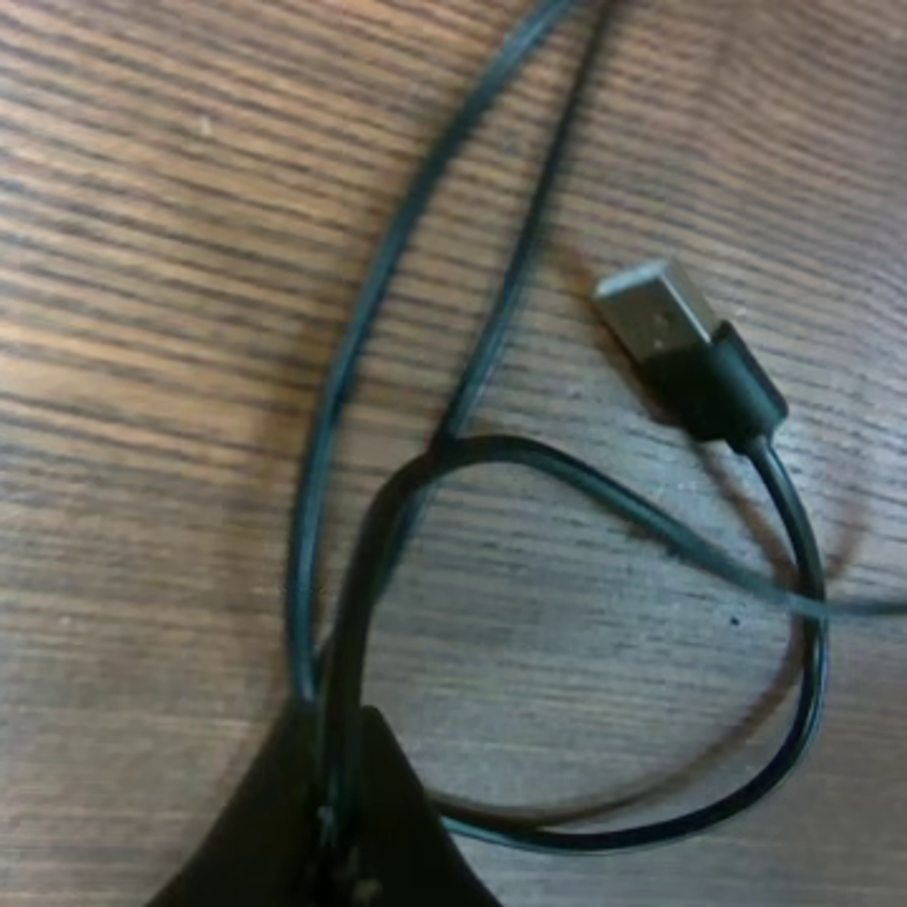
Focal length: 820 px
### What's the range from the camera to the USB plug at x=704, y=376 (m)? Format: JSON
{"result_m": 0.115}

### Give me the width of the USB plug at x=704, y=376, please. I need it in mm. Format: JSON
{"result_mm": 14}

